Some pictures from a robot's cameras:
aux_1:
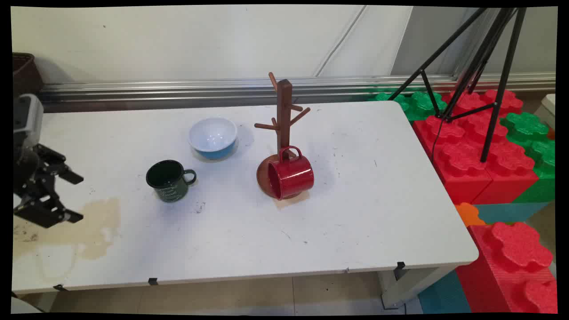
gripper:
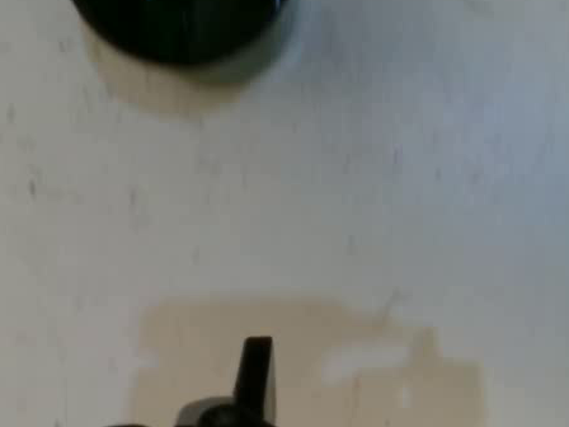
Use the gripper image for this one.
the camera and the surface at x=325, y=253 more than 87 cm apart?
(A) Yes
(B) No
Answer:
(B) No
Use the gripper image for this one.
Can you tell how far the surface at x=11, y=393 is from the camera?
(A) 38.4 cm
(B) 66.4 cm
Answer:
(A) 38.4 cm
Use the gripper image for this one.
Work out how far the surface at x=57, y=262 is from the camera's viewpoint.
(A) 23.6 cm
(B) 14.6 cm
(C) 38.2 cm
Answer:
(C) 38.2 cm
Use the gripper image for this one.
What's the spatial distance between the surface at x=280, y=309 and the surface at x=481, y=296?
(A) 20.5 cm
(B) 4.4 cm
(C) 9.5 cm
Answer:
(C) 9.5 cm
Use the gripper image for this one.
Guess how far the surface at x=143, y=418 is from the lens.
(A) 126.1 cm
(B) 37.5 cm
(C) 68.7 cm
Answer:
(B) 37.5 cm
